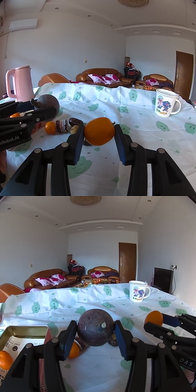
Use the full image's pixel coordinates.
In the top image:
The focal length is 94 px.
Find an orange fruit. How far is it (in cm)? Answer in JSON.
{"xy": [99, 131], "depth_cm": 10.3}
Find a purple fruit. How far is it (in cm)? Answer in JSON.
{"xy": [48, 104], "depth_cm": 13.7}
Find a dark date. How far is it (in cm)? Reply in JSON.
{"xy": [75, 121], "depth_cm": 24.4}
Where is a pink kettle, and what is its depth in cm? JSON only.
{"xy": [21, 83], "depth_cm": 39.4}
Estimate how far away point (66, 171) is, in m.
0.051
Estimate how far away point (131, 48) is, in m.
4.014
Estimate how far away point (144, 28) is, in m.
2.581
